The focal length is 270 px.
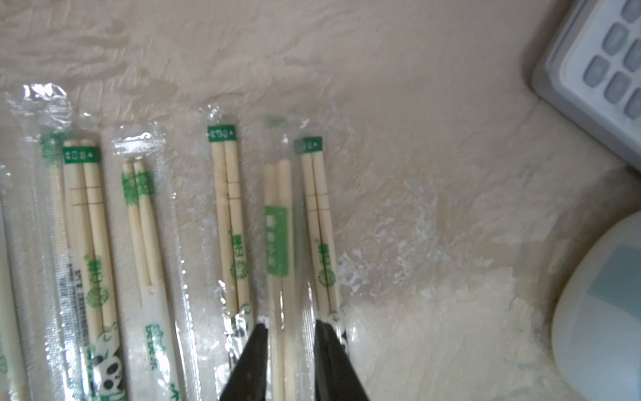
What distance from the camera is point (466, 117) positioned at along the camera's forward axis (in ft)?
0.44

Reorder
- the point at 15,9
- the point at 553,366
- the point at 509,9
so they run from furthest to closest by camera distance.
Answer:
the point at 553,366
the point at 509,9
the point at 15,9

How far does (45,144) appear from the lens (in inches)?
3.93

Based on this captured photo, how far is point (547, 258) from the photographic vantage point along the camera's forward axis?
147 millimetres

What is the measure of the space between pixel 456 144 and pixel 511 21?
0.06 m

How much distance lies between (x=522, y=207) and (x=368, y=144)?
3.19 inches

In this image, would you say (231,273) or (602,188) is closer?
(231,273)

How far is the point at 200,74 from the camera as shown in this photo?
0.11 meters

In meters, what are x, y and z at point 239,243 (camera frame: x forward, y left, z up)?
(0.116, 0.036, -0.017)

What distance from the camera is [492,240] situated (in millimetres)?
141

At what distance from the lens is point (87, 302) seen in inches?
4.12

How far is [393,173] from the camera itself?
0.13 m

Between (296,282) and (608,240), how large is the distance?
0.14m

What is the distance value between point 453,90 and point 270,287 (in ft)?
0.39

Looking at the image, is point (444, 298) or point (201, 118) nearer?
point (201, 118)

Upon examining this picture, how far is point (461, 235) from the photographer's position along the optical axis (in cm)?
13.8

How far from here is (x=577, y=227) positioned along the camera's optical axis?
14.8 centimetres

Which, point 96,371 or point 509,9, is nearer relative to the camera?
point 96,371

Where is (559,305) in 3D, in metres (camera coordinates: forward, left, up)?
(0.141, -0.110, -0.046)

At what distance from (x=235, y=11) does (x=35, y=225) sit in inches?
4.72

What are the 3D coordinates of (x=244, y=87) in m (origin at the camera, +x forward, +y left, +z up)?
(0.115, 0.034, 0.046)

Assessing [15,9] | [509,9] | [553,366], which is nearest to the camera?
[15,9]

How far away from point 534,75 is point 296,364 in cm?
16.3
